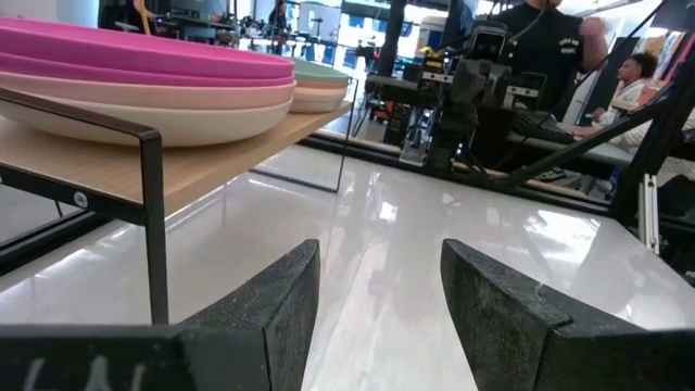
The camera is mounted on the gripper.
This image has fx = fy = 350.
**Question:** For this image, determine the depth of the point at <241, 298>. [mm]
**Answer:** Roughly 69 mm from the viewpoint.

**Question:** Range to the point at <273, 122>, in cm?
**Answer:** Around 24.6 cm.

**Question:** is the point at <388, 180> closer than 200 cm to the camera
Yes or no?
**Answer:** Yes

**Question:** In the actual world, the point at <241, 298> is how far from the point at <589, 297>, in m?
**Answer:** It comes to 0.487 m.

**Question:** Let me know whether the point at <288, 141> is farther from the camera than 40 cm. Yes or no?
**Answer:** No

